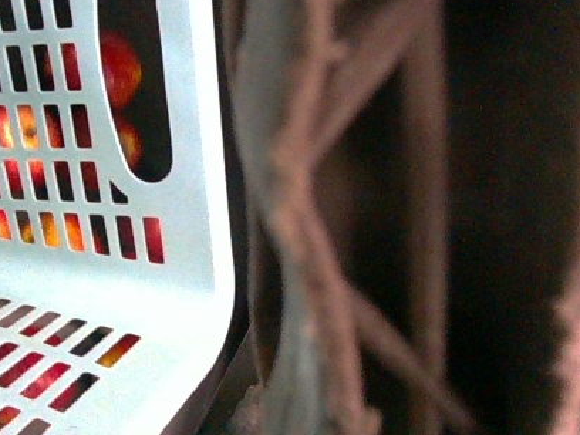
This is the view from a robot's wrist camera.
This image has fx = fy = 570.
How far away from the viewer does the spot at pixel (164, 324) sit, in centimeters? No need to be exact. approx. 25 centimeters
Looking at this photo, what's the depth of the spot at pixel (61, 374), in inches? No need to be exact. approx. 9 inches
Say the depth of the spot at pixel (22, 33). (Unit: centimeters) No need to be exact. approx. 24 centimeters
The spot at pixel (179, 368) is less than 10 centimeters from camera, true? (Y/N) N
